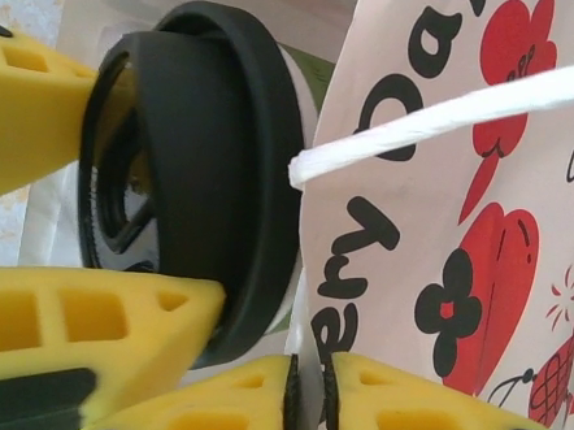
the red-and-white bag at (475, 268) depth (inches)	5.7
distance the red-and-white bag at (475, 268) to pixel (369, 382) (inches)	3.1
depth at the takeout coffee at (203, 164) (inches)	3.7
pixel (204, 159) depth (inches)	3.8
